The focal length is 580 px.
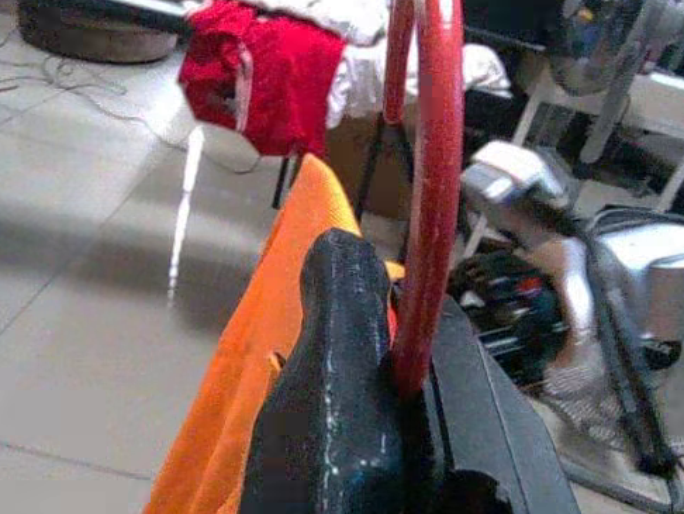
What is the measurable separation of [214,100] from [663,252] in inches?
26.86

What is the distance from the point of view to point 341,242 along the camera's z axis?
0.315 ft

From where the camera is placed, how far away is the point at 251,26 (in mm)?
807

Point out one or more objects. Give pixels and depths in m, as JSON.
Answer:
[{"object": "hook", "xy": [424, 133], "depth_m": 0.059}]

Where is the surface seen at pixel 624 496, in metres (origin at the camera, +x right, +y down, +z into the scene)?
(0.576, 0.488, 1.183)

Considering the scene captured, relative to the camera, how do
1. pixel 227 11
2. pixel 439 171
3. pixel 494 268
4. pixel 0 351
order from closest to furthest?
1. pixel 439 171
2. pixel 494 268
3. pixel 227 11
4. pixel 0 351

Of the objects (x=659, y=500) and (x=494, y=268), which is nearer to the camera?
(x=494, y=268)

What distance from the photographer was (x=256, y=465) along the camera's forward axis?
0.063 meters

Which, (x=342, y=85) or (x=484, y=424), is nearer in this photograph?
(x=484, y=424)

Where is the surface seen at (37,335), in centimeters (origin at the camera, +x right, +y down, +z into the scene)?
(-57.6, 14.9, 107.0)

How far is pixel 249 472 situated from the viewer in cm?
6.3

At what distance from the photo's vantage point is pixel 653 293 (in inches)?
11.66

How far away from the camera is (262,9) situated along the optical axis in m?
0.829

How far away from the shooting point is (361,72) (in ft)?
2.764

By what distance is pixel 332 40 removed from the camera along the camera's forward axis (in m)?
0.831

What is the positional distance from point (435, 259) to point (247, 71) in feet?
2.619

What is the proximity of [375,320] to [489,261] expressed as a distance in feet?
0.727

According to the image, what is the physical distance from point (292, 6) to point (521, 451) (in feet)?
2.820
